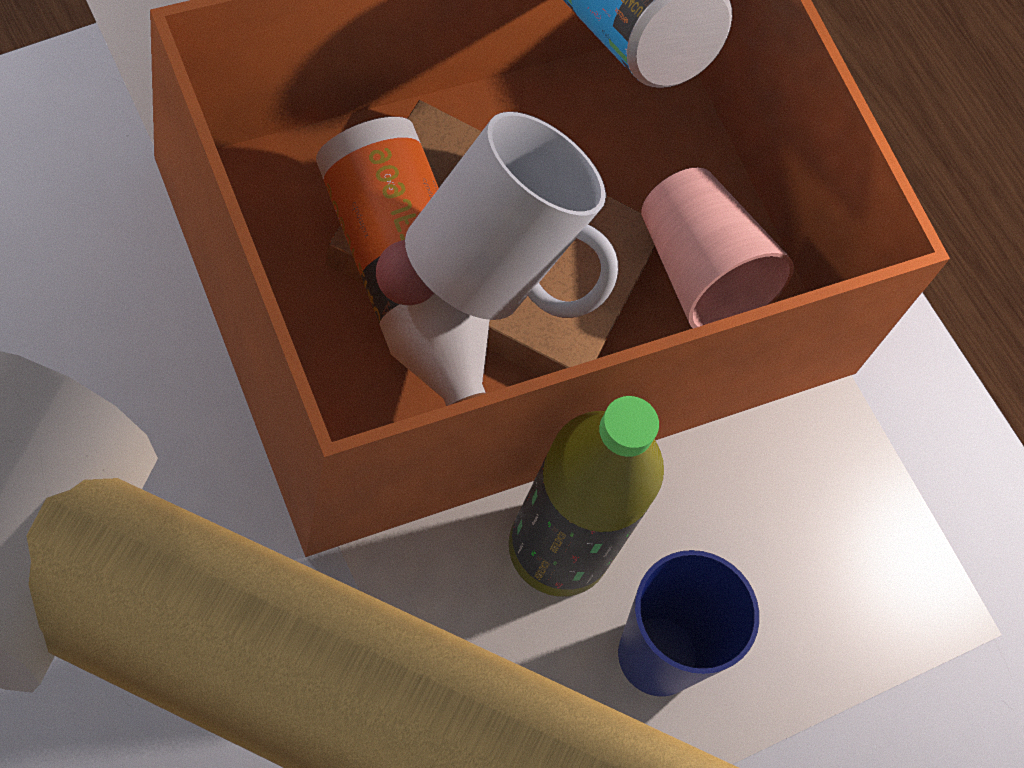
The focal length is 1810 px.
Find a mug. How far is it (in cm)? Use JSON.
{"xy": [508, 226], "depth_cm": 103.0}
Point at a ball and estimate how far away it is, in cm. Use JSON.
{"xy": [400, 277], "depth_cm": 108.2}
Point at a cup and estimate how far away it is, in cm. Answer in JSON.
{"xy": [687, 623], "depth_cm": 113.8}
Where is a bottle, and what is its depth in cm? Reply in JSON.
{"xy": [380, 216], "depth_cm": 113.2}
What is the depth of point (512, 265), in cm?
104.8
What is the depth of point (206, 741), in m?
1.073
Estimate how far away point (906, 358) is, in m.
1.258
